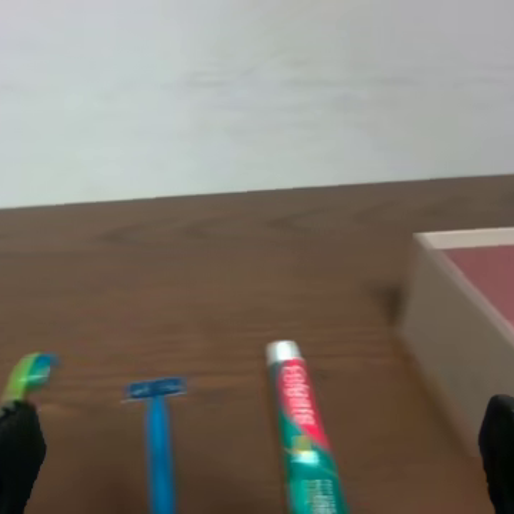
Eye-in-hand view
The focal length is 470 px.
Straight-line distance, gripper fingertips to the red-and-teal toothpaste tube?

approximately 185 millimeters

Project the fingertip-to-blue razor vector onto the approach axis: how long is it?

approximately 181 millimeters

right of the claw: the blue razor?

no

